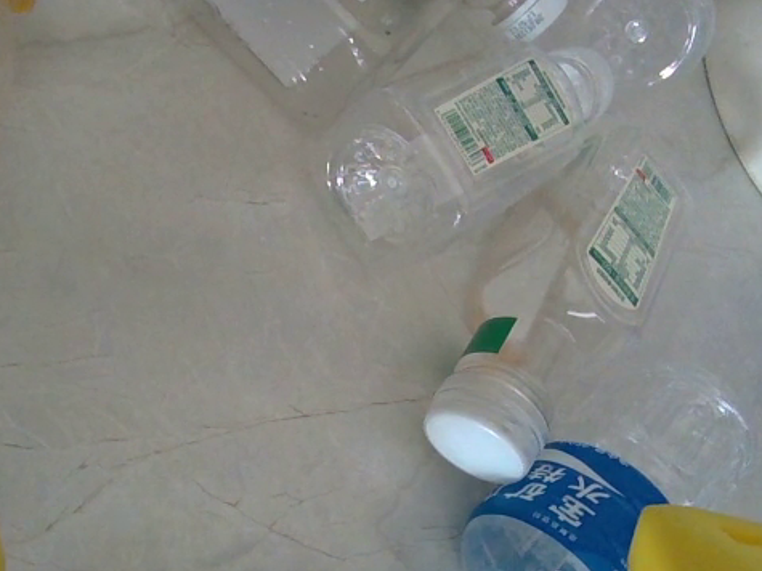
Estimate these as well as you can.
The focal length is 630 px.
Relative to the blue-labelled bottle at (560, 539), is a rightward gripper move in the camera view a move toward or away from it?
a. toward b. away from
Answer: a.
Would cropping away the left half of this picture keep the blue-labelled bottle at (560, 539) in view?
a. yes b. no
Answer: a.
